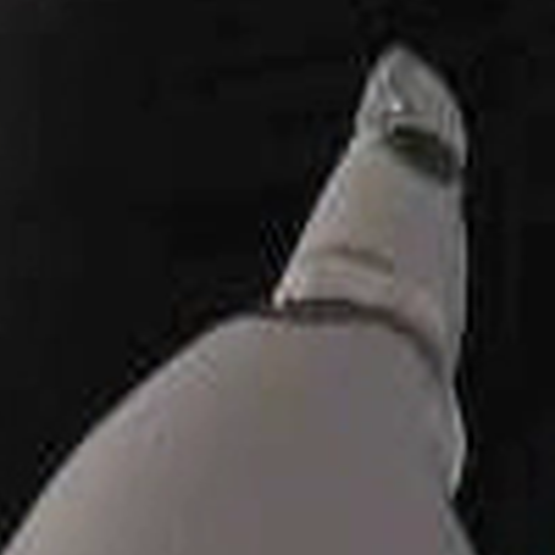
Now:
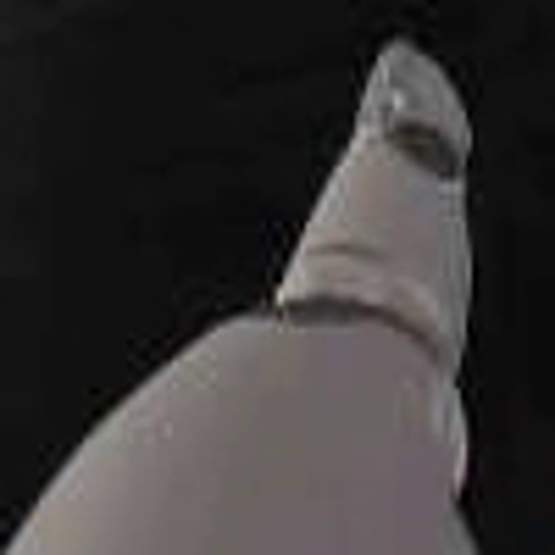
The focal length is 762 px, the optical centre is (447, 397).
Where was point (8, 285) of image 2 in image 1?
[25, 274]
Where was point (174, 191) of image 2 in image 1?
[192, 181]
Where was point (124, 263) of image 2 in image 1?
[141, 254]
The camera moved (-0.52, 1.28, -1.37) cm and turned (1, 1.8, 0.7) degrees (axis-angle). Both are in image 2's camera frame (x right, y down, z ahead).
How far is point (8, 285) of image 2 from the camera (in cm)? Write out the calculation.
Same point in image 1: (25, 274)
Lens distortion: too large to triangulate
Depth ~ 100.7 cm
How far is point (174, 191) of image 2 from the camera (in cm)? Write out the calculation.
Same point in image 1: (192, 181)
Lens distortion: too large to triangulate
Depth ~ 93.9 cm
